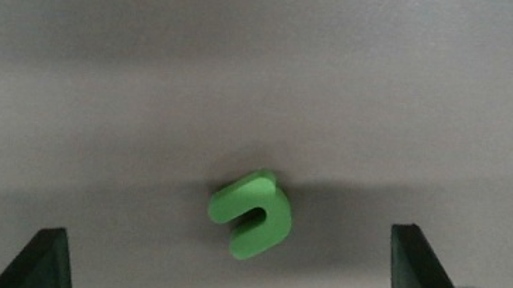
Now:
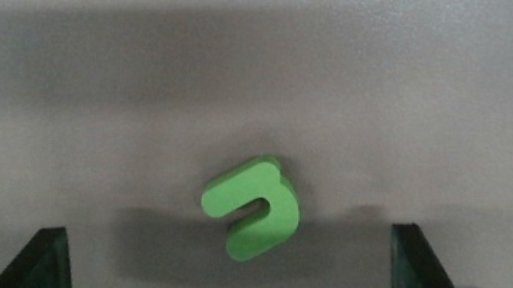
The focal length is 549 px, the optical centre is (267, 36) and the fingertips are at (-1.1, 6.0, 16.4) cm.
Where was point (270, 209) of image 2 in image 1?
[266, 217]
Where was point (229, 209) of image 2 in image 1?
[231, 217]
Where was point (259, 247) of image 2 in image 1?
[257, 248]
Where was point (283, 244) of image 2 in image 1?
[277, 244]
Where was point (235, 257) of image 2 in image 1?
[236, 256]
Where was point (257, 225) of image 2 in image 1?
[256, 230]
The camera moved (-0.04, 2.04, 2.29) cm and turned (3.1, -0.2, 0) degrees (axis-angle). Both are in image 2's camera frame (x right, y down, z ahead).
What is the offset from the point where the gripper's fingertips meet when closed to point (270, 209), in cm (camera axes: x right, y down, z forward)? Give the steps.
Same point in image 1: (266, 217)
Lens distortion: small
Corrected for the turn = (266, 217) rotated by (-3.1, 0.2, 0) degrees = (268, 251)
Shift in y = 251 - 209 = 42 px
Pixels from centre = 251 - 36 = 215 px
Depth = (focal length * move down - pixels from centre * move ahead) / shift = (549 * 2.04 - 215 * 2.29) / 42 = (1119.96 - 492.35) / 42 = 627.61 / 42 = 14.9 cm
Right of the camera = (x - centre x) * depth / focal length = (270 - 267) * 14.9 / 549 = 0.1 cm
Down from the camera = (y - centre y) * depth / focal length = (209 - 36) * 14.9 / 549 = 4.7 cm
From the fingertips = (right, down, depth) - fingertips = (0.1, 4.7, 14.9) - (-1.1, 6.0, 16.4) = (1.2, -1.3, -1.5) cm
Between the fingers? maybe
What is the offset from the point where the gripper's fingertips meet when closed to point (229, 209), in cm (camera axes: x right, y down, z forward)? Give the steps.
Same point in image 1: (231, 217)
Lens distortion: small
Corrected for the turn = (231, 217) rotated by (-3.1, 0.2, 0) degrees = (232, 251)
Shift in y = 251 - 209 = 42 px
Pixels from centre = 251 - 36 = 215 px
Depth = (focal length * move down - pixels from centre * move ahead) / shift = (549 * 2.04 - 215 * 2.29) / 42 = (1119.96 - 492.35) / 42 = 627.61 / 42 = 14.9 cm
Right of the camera = (x - centre x) * depth / focal length = (229 - 267) * 14.9 / 549 = -1.0 cm
Down from the camera = (y - centre y) * depth / focal length = (209 - 36) * 14.9 / 549 = 4.7 cm
From the fingertips = (right, down, depth) - fingertips = (-1.0, 4.7, 14.9) - (-1.1, 6.0, 16.4) = (0.1, -1.3, -1.5) cm
Between the fingers? maybe
